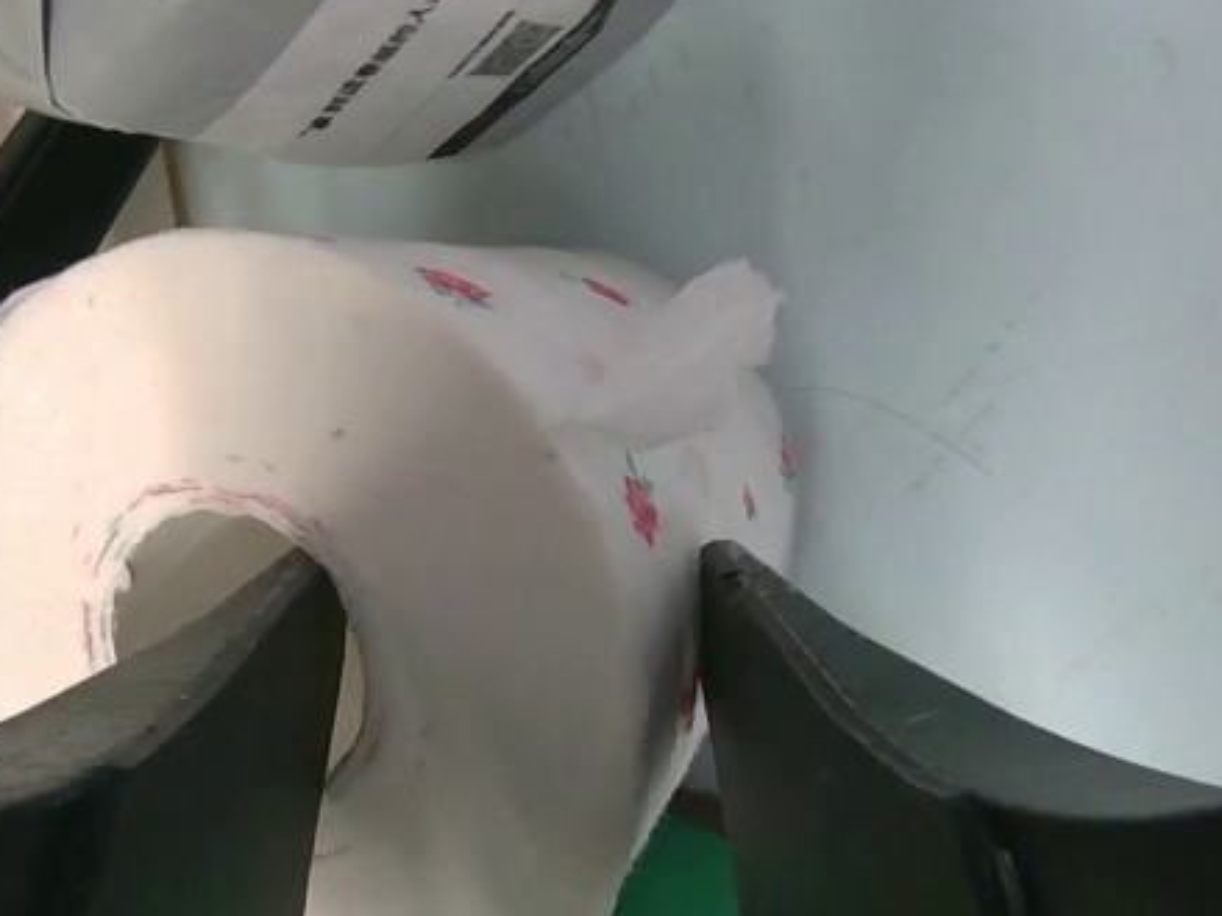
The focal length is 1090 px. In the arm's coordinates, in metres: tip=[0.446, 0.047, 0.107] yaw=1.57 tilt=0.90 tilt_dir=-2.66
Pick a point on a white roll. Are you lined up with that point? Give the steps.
White roll: at (505, 438)
Going straight down, the gripper lands at: (519, 561)
Error right in the picture ~ 0.014 m
Error up in the picture ~ 0.021 m
Picture right, in the arm's axes = (cos(yaw), sin(yaw)) = (cos(1.57), sin(1.57)) = (0.001, 1.000)
Picture up, in the arm's axes = (-sin(yaw), cos(yaw)) = (-1.000, 0.001)
Move = error right * picture right + error up * picture up = 0.014 * (0.001, 1.000) + 0.021 * (-1.000, 0.001) = (-0.021, 0.014) m
Target = tip + move = (0.446, 0.047) + (-0.021, 0.014) = (0.425, 0.061) m
Distance to move = sqrt((-0.021)**2 + 0.014**2) = 0.025 m
Lined up (within 0.02 m)? 0.025 >= 0.02, so no
